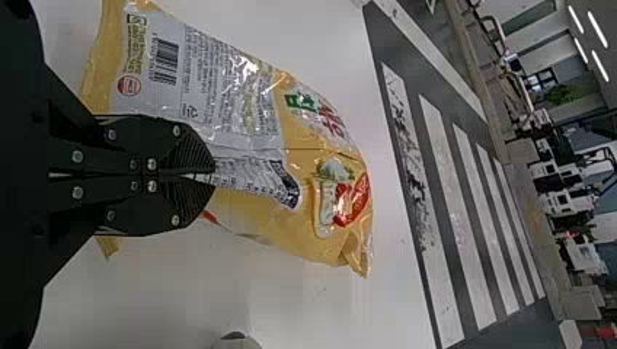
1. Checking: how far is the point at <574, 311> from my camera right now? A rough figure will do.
The distance from the camera to the point at <574, 311> is 484 centimeters.
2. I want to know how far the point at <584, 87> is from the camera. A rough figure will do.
Along the camera's viewing axis, the point at <584, 87> is 1145 centimeters out.
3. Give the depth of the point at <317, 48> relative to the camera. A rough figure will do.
The estimated depth of the point at <317, 48> from the camera is 46 centimeters.
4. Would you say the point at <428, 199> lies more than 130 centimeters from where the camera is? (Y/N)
Y
